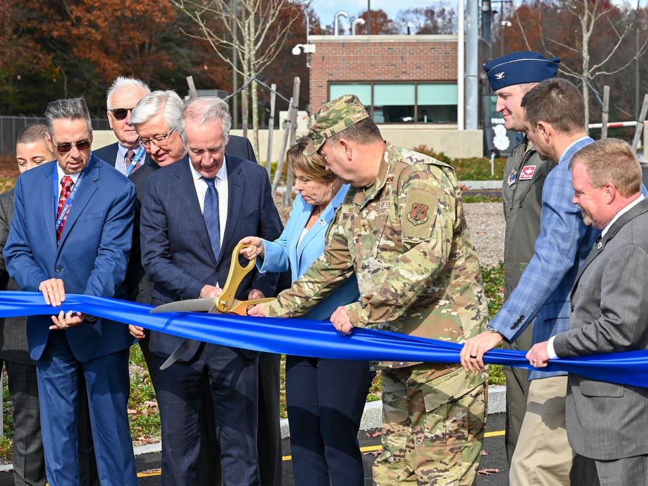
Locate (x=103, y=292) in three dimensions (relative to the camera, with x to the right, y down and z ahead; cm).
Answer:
(-114, 25, 438)

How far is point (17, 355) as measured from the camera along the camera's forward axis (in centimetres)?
470

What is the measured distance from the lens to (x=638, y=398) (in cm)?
334

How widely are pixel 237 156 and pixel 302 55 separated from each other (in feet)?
207

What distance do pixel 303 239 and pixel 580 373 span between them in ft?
5.24

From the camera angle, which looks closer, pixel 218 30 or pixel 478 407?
pixel 478 407

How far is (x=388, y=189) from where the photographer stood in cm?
373

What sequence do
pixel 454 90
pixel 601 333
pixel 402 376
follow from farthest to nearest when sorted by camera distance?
1. pixel 454 90
2. pixel 402 376
3. pixel 601 333

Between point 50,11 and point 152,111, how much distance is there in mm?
36977

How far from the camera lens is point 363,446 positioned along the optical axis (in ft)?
20.4

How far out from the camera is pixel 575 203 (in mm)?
3386

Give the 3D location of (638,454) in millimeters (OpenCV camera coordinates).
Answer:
(1225, 822, 3285)

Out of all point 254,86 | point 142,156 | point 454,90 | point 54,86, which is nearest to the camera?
point 142,156

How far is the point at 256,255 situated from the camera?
4377 mm

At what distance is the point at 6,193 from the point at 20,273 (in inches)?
25.4

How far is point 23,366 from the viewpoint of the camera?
15.6 feet

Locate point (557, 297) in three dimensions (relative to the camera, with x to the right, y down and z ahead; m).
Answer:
(1.08, 0.25, 3.91)

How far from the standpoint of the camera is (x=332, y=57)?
36.9m

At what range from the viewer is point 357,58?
121 feet

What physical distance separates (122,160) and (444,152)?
28.5 meters

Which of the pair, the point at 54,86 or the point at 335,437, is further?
the point at 54,86

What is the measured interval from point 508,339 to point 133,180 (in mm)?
2537

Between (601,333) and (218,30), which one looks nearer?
(601,333)
